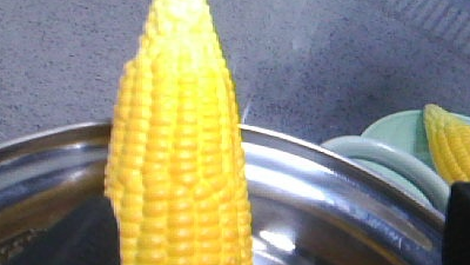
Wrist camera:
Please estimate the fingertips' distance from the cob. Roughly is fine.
roughly 44 mm
